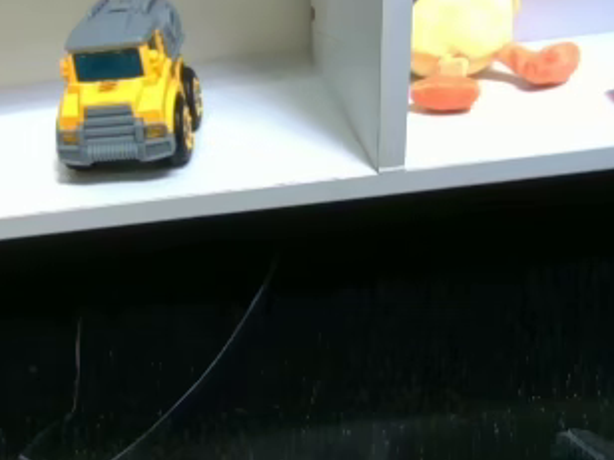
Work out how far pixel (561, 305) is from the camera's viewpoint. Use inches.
approximately 14.5 in

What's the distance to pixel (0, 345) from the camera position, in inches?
approximately 13.6 in

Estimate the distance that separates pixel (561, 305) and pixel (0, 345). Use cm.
approximately 31.0 cm

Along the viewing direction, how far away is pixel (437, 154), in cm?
approximately 31.3 cm

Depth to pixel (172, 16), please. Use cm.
approximately 34.3 cm

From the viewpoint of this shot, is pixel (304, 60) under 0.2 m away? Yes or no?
no

